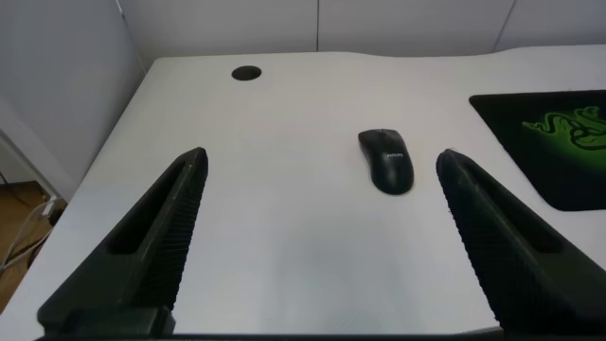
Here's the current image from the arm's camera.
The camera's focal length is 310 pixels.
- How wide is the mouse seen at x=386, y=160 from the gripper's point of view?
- 0.05 metres
